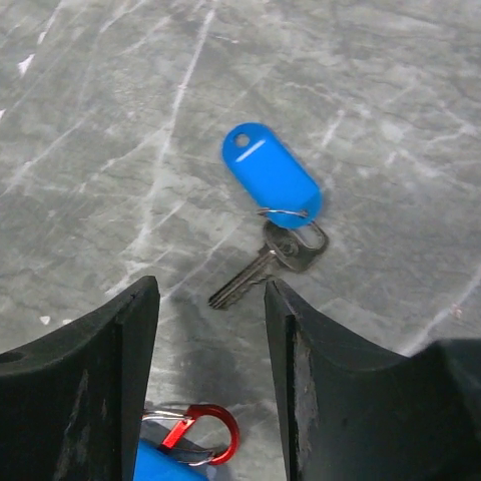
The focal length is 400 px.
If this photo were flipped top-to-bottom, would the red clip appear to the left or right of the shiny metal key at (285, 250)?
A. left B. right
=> A
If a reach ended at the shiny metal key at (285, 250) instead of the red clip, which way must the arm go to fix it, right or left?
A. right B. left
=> B
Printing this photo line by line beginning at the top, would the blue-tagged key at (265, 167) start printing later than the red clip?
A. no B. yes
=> A
